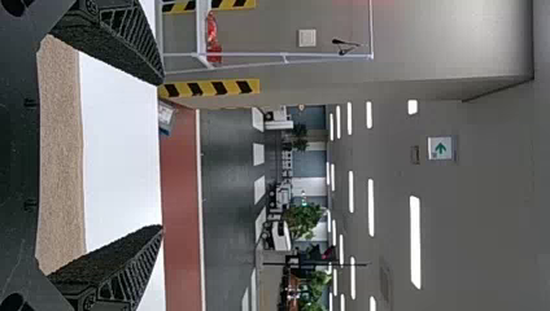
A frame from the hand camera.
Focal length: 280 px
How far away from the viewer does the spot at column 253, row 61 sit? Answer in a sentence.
In this image, the depth of the spot at column 253, row 61 is roughly 2.05 m.

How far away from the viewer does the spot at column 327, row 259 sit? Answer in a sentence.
In this image, the depth of the spot at column 327, row 259 is roughly 6.54 m.

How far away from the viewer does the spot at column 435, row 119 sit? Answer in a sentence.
In this image, the depth of the spot at column 435, row 119 is roughly 3.31 m.

